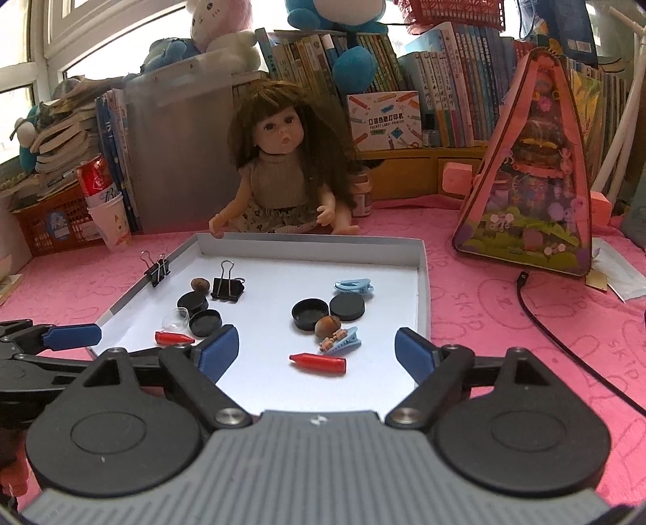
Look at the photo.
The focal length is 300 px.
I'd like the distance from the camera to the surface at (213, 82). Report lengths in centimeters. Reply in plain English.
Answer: Along the camera's viewing axis, the surface at (213, 82) is 42.8 centimeters out.
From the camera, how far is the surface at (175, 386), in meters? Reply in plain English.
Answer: From the viewpoint of this photo, the surface at (175, 386) is 0.069 meters away.
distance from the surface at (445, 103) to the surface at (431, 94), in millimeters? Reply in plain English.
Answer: A straight line from the surface at (445, 103) to the surface at (431, 94) would be 27 millimeters long.
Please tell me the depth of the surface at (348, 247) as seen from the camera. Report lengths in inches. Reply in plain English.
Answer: The estimated depth of the surface at (348, 247) from the camera is 13.5 inches.
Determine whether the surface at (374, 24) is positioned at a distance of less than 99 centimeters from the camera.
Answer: Yes.
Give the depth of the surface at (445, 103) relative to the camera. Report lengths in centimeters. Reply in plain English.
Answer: The surface at (445, 103) is at a depth of 42.3 centimeters.
